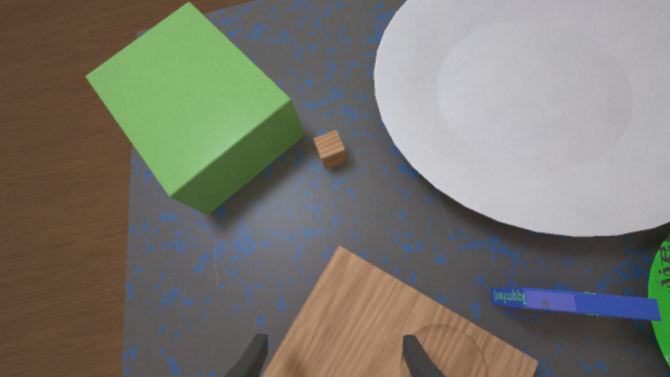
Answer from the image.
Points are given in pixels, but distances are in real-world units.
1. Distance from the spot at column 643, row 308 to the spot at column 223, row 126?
Approx. 266 mm.
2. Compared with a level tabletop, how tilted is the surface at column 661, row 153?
Approx. 25°.
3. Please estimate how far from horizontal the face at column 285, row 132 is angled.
Approx. 90°.
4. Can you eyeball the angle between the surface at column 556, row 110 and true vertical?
Approx. 90°.
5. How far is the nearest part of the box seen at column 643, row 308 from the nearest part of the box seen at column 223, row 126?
Approx. 185 mm.
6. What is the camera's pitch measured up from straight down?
Approx. 22°.
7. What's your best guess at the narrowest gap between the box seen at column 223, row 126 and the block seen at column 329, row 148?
Approx. 19 mm.
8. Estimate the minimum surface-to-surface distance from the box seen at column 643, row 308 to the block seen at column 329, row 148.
Approx. 141 mm.
